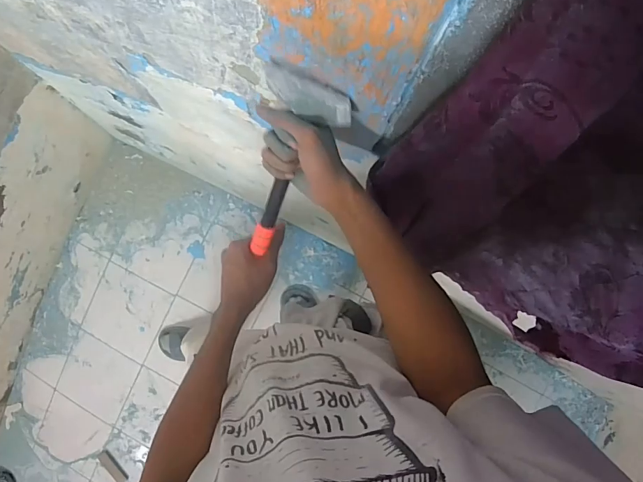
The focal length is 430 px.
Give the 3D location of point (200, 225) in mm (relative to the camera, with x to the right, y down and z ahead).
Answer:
(-443, -60, 1544)

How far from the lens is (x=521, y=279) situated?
0.663 m

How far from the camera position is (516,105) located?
0.727 feet

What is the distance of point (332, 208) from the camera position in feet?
1.555

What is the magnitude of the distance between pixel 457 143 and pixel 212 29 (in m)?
0.275

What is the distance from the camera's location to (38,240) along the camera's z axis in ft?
4.147

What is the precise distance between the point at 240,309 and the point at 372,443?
0.280m

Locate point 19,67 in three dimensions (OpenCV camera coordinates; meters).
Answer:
(-0.741, -0.472, 0.835)

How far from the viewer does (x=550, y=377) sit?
1.592 metres

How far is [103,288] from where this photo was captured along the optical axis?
1.484 m

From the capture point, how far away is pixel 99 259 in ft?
4.897

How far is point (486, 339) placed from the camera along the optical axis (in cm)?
161.6

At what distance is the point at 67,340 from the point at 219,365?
131.1 centimetres

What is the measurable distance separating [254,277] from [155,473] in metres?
0.277

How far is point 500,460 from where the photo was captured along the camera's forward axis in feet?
0.820

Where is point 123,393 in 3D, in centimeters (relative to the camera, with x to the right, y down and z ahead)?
(-74.6, 58.6, 144.5)
